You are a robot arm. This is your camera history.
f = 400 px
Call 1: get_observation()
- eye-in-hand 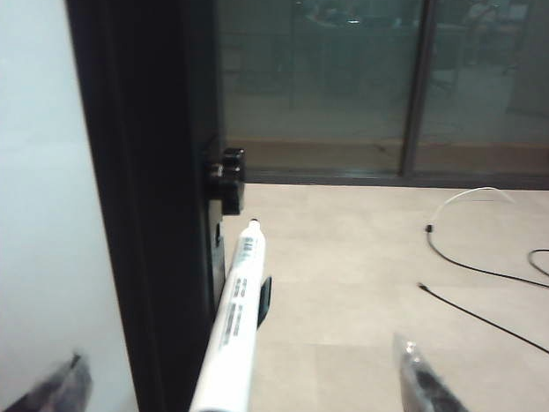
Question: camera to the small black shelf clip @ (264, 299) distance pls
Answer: Around 0.15 m

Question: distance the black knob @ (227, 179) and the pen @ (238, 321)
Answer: Around 0.05 m

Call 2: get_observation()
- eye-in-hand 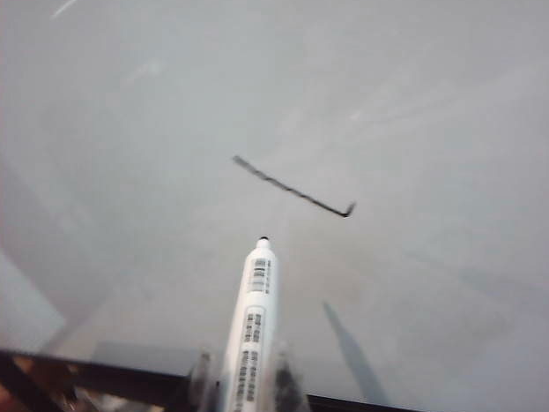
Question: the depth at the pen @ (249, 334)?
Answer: Around 0.10 m

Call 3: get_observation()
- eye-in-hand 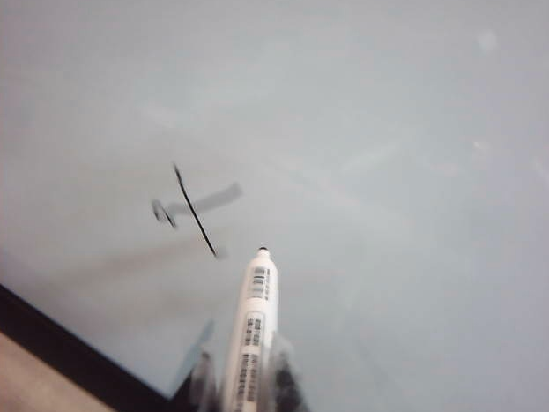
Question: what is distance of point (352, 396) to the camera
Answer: Around 0.28 m

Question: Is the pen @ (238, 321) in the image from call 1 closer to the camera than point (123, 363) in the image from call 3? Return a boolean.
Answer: True

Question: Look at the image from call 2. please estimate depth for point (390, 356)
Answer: Around 0.27 m

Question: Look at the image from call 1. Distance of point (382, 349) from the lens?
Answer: Around 1.21 m

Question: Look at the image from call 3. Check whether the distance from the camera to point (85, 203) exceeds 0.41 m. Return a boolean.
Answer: False

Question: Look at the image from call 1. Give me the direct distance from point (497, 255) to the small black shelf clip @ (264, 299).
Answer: Around 1.81 m

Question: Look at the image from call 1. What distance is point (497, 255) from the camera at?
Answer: Around 1.69 m

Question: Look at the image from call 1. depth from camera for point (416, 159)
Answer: Around 2.19 m

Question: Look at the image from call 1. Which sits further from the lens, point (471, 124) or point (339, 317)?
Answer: Point (471, 124)

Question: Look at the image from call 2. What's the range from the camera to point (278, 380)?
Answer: Around 0.09 m

